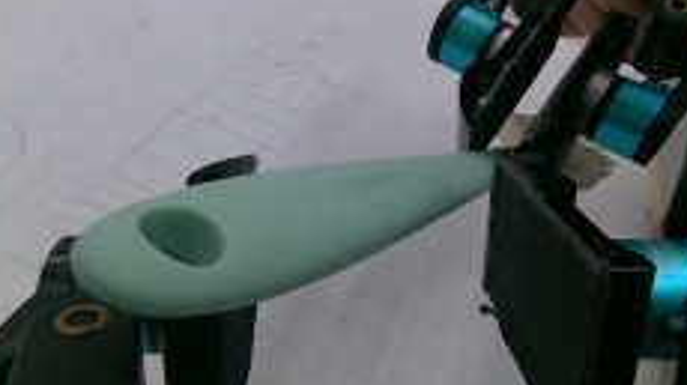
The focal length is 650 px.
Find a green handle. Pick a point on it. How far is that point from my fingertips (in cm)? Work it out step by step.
Where the fingertips would meet: pixel (366, 221), depth ≈ 11.4 cm
Green handle: pixel (219, 246), depth ≈ 7.2 cm
Forward = object depth − fingertip depth = 7.2 − 11.4 = -4.2 cm
Right of the fingertips ≈ -2.0 cm
Down from the fingertips ≈ 0.0 cm
Total distance = √(forward² + right² + down²) = √((-4.2)² + (-2.0)² + 0.0²) = 4.7 cm
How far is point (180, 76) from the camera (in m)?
0.351
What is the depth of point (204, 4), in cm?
42.0
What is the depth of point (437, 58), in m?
0.149
